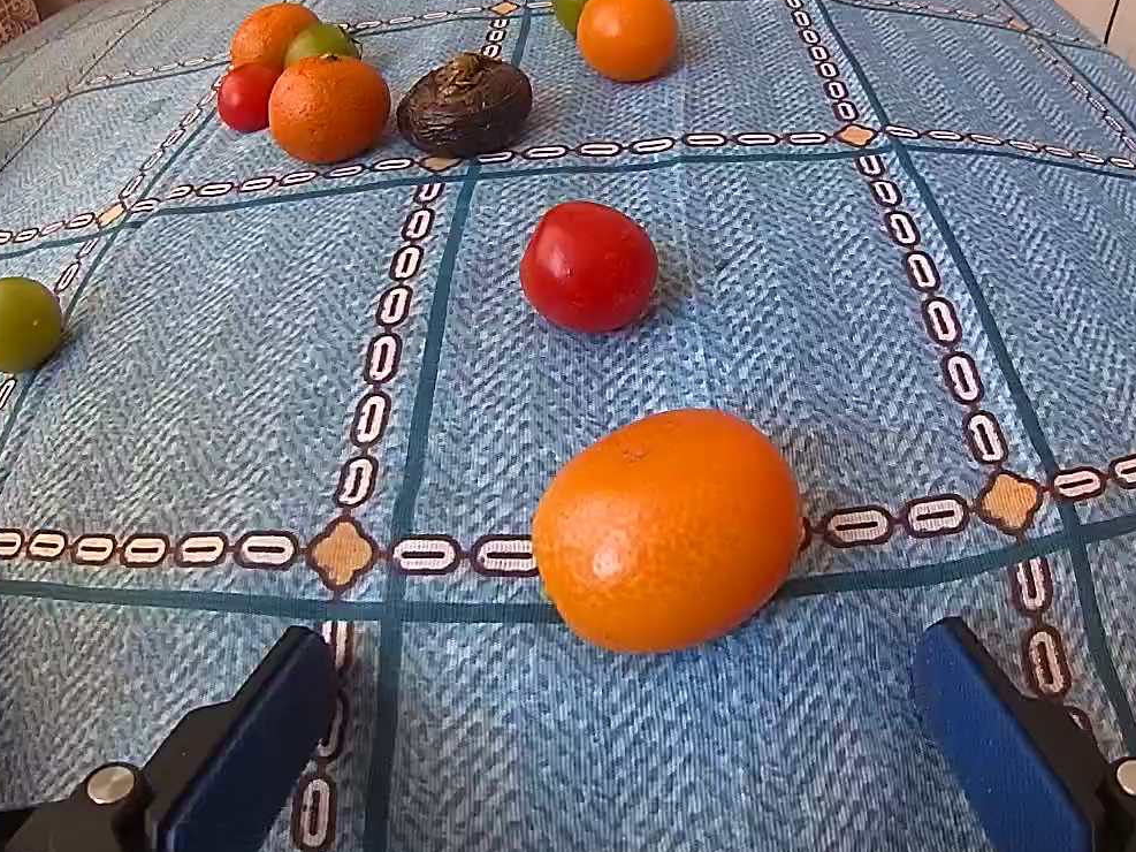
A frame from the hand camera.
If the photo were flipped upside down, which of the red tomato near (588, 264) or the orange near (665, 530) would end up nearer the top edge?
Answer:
the orange
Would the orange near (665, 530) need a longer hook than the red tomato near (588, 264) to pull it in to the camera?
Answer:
no
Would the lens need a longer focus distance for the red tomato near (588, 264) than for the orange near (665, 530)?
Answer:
yes
